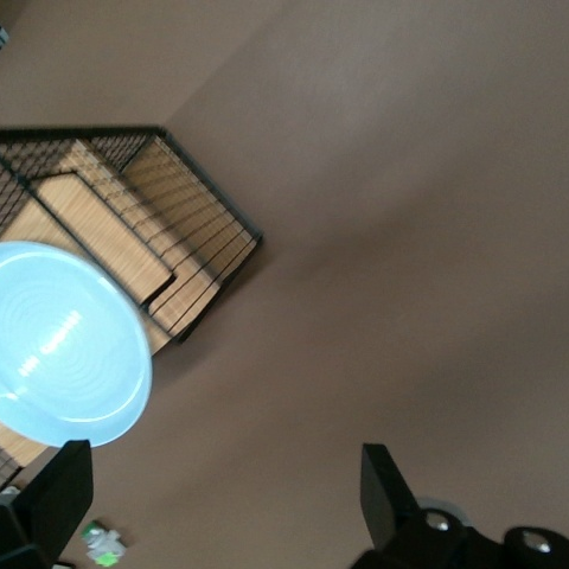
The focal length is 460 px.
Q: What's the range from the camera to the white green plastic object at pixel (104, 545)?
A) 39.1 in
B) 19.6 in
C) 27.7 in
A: C
